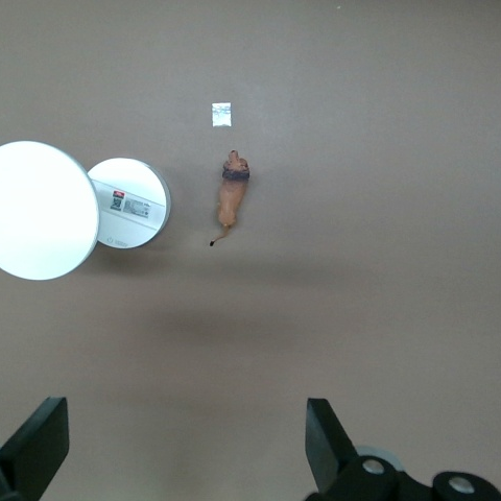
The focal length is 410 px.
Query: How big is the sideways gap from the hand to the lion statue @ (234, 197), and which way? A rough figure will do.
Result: Right by 3 centimeters.
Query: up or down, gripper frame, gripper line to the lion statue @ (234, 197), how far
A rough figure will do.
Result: Up by 10 centimeters.
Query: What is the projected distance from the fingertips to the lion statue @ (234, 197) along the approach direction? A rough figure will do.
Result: About 35 centimeters.
